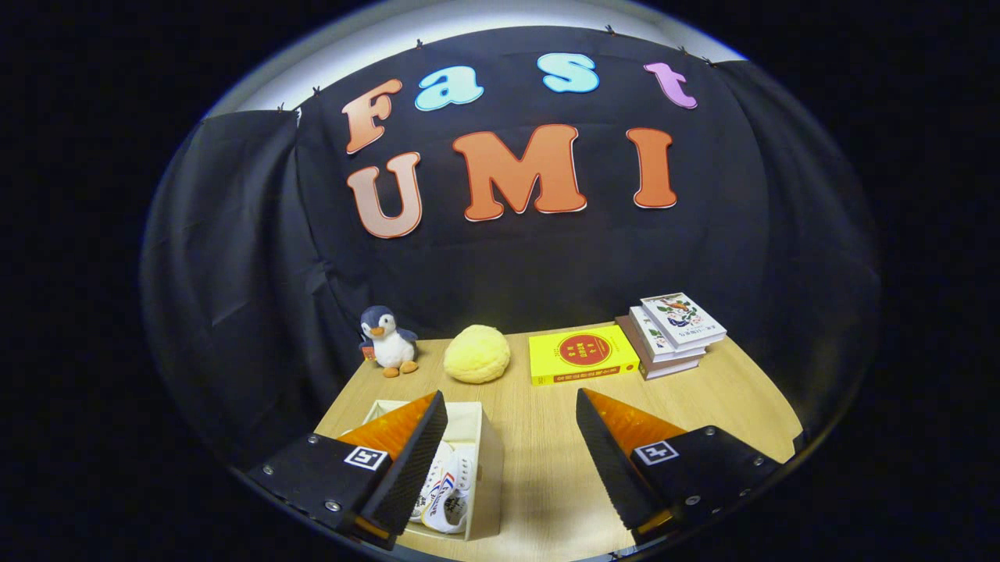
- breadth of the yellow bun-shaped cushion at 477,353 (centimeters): 15
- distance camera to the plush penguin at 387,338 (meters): 0.63
